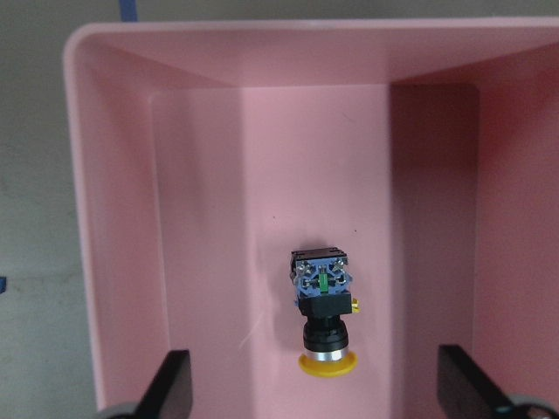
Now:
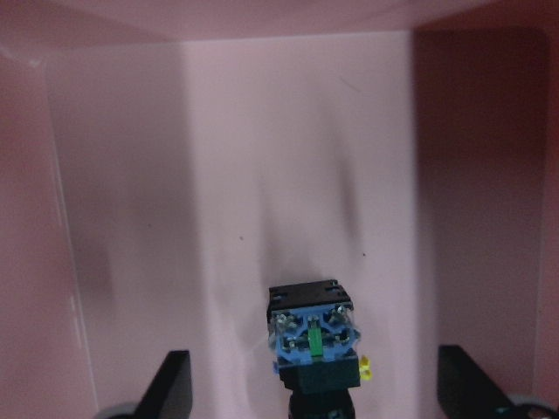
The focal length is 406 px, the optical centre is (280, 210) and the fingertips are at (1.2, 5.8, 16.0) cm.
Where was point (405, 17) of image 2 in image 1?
[385, 76]
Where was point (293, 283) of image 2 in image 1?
[308, 249]
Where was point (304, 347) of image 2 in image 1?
[316, 286]
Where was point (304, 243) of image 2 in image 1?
[316, 222]
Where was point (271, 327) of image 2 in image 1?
[294, 274]
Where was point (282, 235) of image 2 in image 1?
[301, 217]
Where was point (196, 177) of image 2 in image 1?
[246, 176]
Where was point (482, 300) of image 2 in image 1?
[436, 265]
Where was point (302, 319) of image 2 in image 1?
[315, 267]
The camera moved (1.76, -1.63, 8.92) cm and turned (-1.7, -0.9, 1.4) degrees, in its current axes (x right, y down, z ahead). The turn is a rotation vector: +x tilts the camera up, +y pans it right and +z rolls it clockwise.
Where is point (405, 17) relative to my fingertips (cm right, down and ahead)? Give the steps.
In image 1: (385, 76)
Lens distortion: small
Corrected for the turn = (385, 76) rotated by (1.7, 0.9, -1.4) degrees = (389, 59)
Parallax in y = 59 − 17 = 42 px
Pixels from centre = 59 − 210 = -151 px
Depth = (focal length × move down − pixels from centre × move ahead) ÷ parallax = (406 × (-1.63) − (-151) × 8.92) ÷ 42 = (-661.78 − (-1346.92)) ÷ 42 = 685.14 ÷ 42 = 16.3 cm
Right of the camera = (x − centre x) × depth ÷ focal length = (405 − 280) × 16.3 ÷ 406 = 5.0 cm
Down from the camera = (y − centre y) × depth ÷ focal length = (17 − 210) × 16.3 ÷ 406 = -7.7 cm
From the fingertips = (right, down, depth) − fingertips = (5.0, -7.7, 16.3) − (1.2, 5.8, 16.0) = (3.8, -13.5, 0.3) cm
Between the fingers? no
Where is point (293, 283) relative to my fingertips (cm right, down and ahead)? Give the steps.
In image 1: (308, 249)
Lens distortion: small
Corrected for the turn = (308, 249) rotated by (1.7, 0.9, -1.4) degrees = (315, 236)
Parallax in y = 236 − 283 = -47 px
Pixels from centre = 236 − 210 = 26 px
Depth = (focal length × move down − pixels from centre × move ahead) ÷ parallax = (406 × (-1.63) − 26 × 8.92) ÷ (-47) = (-661.78 − 231.92) ÷ (-47) = -893.7 ÷ (-47) = 19.0 cm
Right of the camera = (x − centre x) × depth ÷ focal length = (293 − 280) × 19.0 ÷ 406 = 0.6 cm
Down from the camera = (y − centre y) × depth ÷ focal length = (283 − 210) × 19.0 ÷ 406 = 3.4 cm
From the fingertips = (right, down, depth) − fingertips = (0.6, 3.4, 19.0) − (1.2, 5.8, 16.0) = (-0.6, -2.4, 3.0) cm
Between the fingers? no
